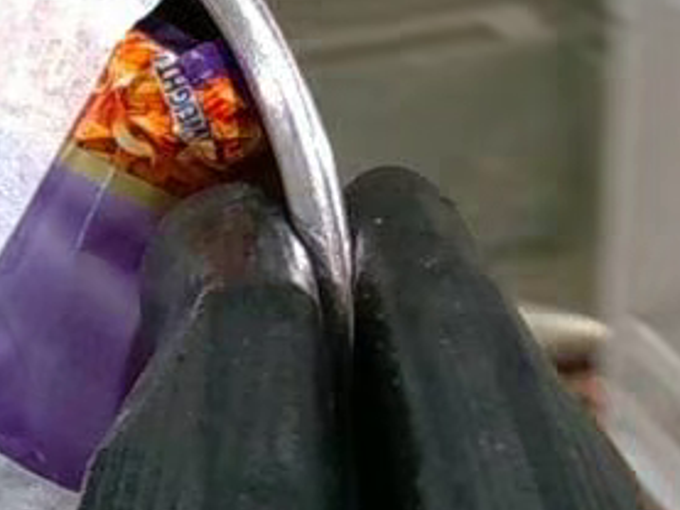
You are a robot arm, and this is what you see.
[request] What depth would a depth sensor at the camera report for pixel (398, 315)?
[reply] about 0.07 meters
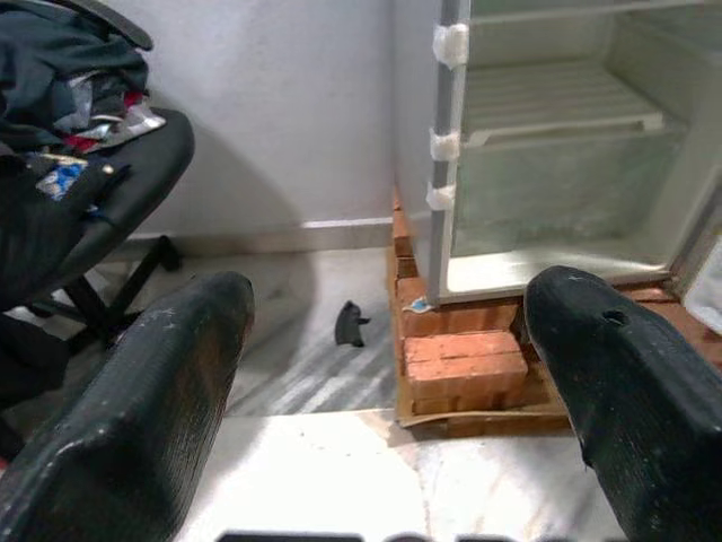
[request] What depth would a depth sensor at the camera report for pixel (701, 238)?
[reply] about 0.72 meters
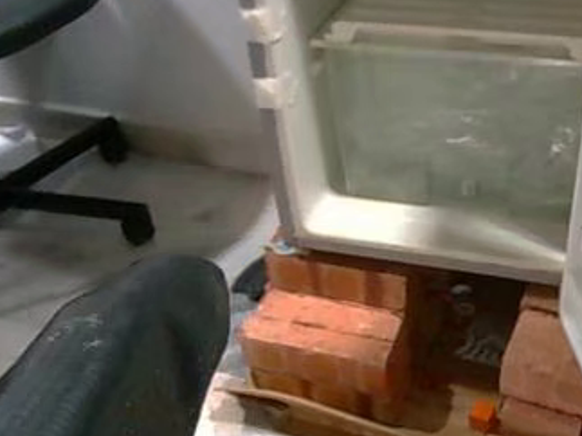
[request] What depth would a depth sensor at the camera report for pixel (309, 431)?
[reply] about 1.00 meters
